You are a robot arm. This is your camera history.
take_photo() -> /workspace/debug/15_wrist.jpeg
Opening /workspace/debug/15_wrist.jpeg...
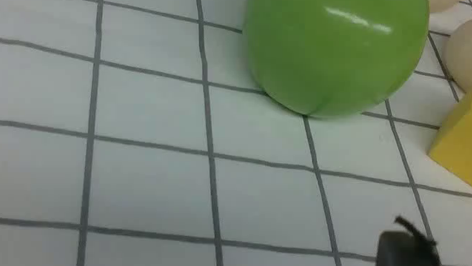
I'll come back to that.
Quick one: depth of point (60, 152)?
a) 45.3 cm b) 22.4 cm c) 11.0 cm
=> b
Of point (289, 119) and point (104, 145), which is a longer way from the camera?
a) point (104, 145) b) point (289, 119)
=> b
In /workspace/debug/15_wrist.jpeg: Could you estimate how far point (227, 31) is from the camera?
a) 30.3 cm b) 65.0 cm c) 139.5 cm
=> a
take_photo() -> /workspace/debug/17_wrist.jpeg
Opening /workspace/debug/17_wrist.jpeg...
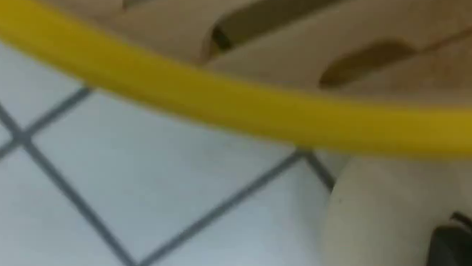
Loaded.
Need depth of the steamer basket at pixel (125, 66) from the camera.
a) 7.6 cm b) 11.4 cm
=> a
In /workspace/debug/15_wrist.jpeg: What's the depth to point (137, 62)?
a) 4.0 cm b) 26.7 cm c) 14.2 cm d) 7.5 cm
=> b
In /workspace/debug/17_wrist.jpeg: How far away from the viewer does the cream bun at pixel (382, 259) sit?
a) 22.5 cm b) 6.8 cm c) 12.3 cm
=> c
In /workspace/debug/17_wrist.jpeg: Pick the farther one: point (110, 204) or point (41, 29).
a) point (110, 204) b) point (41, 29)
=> a
